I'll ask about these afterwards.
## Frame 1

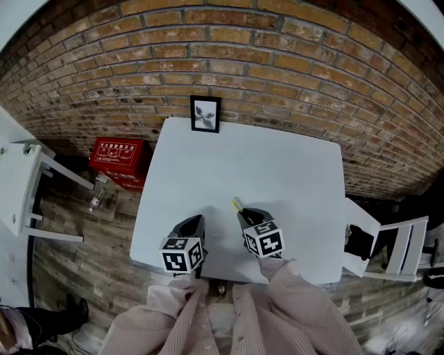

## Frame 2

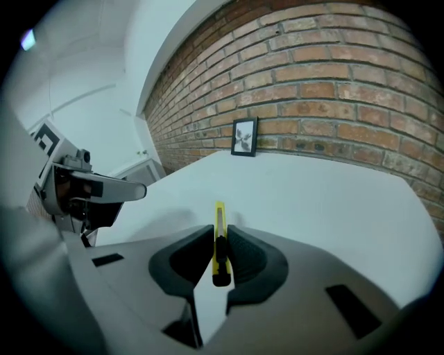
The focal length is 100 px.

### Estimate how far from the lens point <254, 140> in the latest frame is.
364mm

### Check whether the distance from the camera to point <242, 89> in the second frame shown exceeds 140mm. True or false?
True

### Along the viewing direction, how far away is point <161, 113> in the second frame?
863mm

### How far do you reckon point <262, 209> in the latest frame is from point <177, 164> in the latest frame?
1132mm

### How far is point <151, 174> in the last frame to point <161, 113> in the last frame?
1156mm

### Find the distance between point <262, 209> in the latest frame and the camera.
170mm

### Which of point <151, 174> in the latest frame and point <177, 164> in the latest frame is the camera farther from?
Point <151, 174> in the latest frame

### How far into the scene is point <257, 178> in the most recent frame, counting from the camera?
252mm

